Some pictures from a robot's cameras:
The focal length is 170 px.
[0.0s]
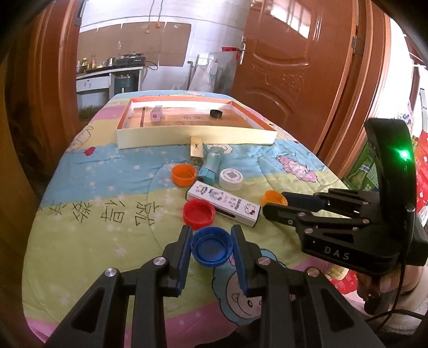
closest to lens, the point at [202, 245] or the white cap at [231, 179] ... the point at [202, 245]
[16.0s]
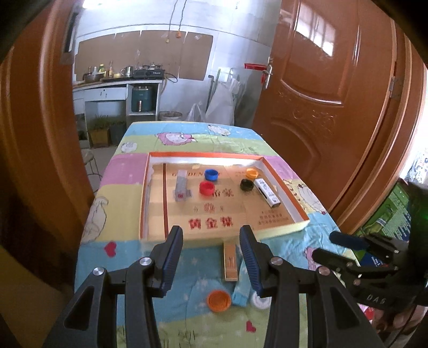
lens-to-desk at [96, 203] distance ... 24.4 centimetres
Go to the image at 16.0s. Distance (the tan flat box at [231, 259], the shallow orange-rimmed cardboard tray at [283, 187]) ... 22.2 centimetres
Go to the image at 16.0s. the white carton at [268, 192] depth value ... 34.3 centimetres
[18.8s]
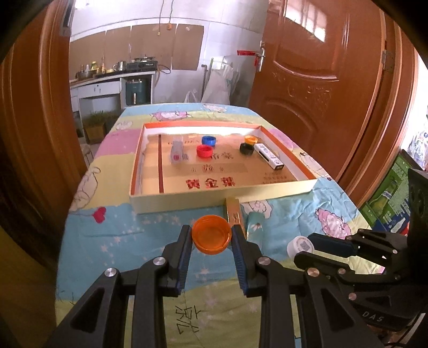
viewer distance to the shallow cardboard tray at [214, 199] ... 21.0 centimetres
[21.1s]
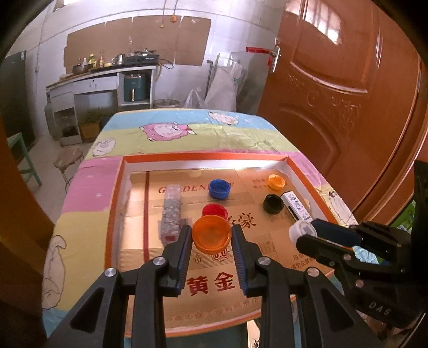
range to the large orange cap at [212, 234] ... 12.5 centimetres
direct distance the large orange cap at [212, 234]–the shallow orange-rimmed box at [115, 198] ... 12.7 centimetres
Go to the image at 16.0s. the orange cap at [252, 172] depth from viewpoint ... 40.3 centimetres
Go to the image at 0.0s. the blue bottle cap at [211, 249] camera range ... 10.9 centimetres
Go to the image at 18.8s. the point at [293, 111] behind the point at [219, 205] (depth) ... 48.5 centimetres
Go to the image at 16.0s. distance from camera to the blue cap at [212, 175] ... 37.1 centimetres
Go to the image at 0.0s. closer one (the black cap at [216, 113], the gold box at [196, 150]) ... the gold box
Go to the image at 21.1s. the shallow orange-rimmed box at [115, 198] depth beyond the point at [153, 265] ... 9.7 centimetres
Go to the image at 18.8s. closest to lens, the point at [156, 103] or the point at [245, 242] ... the point at [245, 242]
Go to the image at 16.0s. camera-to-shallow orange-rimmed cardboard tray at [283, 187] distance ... 35.4 centimetres
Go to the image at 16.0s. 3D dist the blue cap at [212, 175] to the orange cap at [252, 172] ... 10.6 centimetres
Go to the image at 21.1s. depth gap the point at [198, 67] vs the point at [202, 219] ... 141.6 centimetres
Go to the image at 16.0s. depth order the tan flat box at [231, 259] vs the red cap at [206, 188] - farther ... the red cap
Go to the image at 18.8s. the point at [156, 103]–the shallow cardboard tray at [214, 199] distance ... 203.8 centimetres
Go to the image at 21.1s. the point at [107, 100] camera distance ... 134.6 centimetres
